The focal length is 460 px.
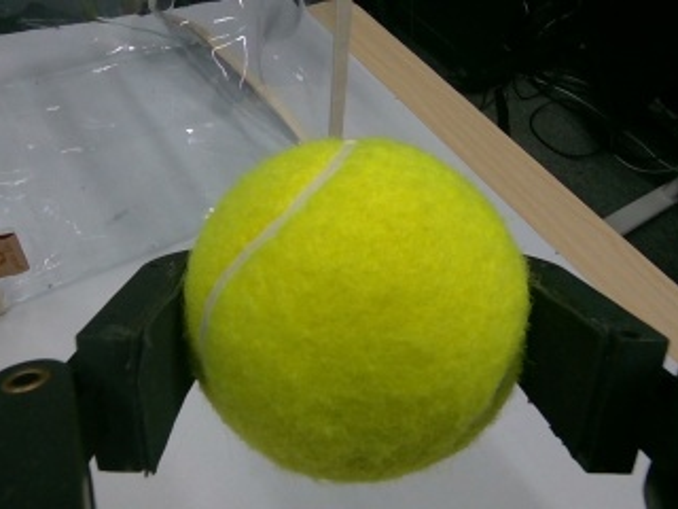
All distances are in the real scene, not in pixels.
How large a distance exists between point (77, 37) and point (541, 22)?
1678 mm

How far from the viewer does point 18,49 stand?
14.47 inches

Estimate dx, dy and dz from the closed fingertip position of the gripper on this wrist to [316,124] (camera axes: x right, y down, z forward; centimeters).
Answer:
(-1.9, -10.7, 24.3)

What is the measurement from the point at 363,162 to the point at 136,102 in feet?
1.157

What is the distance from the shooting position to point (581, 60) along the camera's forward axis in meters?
1.831

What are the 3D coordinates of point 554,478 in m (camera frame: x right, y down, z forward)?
(0.121, 0.126, 0.266)

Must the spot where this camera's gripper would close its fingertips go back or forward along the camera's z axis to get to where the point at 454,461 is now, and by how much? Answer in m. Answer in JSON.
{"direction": "forward", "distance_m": 0.147}

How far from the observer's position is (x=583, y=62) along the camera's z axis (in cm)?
181.1

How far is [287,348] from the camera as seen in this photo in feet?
0.225

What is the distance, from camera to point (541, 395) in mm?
86

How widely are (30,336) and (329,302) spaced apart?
25.0cm

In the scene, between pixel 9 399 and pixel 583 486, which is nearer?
pixel 9 399

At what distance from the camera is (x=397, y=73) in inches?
19.62

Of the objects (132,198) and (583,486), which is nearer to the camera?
(583,486)

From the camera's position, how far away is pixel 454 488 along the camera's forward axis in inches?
9.89

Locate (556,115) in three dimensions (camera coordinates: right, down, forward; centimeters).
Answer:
(74.6, -47.9, 163.4)

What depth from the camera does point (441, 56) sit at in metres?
1.624

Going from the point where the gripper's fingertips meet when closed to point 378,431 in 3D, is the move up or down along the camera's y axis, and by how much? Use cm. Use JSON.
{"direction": "down", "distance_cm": 2.0}

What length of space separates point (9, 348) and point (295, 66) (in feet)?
0.839

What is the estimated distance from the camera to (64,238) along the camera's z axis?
0.283m

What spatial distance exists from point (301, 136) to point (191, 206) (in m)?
0.111

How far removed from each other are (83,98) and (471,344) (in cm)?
38.8

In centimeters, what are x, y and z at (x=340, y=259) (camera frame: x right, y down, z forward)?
(0.0, 0.1, 6.8)

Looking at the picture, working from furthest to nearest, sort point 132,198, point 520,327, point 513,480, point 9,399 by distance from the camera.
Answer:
point 132,198 > point 513,480 > point 520,327 > point 9,399

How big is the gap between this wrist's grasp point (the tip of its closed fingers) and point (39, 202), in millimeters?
274

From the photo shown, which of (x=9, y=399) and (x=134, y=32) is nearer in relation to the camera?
(x=9, y=399)

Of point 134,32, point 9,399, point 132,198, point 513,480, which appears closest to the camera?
point 9,399
